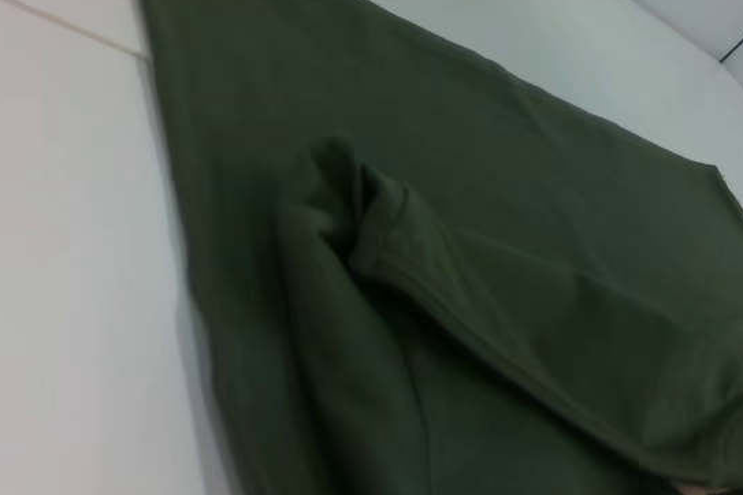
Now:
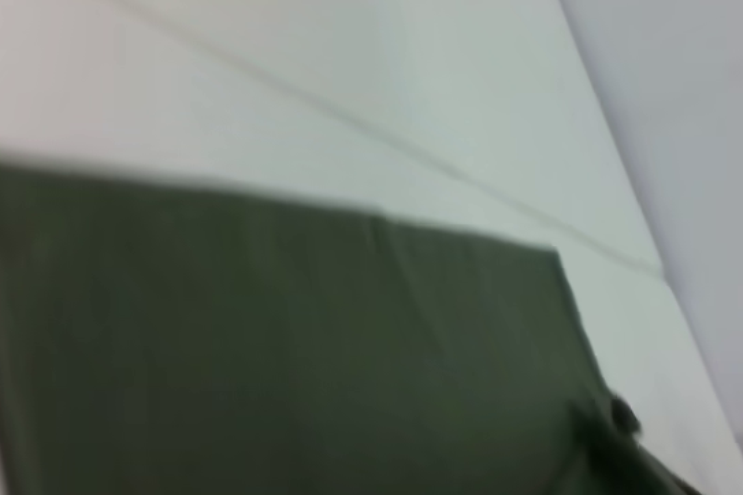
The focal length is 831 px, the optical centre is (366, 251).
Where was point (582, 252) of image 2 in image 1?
out of view
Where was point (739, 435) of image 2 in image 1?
out of view
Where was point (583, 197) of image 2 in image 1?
out of view
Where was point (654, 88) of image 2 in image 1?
out of view
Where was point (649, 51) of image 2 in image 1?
out of view
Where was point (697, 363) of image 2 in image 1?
out of view
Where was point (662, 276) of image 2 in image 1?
out of view
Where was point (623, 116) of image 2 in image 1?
out of view
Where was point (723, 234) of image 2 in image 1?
out of view
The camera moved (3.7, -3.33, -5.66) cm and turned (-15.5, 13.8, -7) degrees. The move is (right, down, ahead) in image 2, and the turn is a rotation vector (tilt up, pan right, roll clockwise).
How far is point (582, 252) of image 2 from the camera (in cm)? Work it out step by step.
Same point in image 1: out of view, so can't triangulate
Depth ≈ 77.3 cm
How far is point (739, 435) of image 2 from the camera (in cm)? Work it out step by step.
Same point in image 1: out of view, so can't triangulate
Depth ≈ 91.0 cm
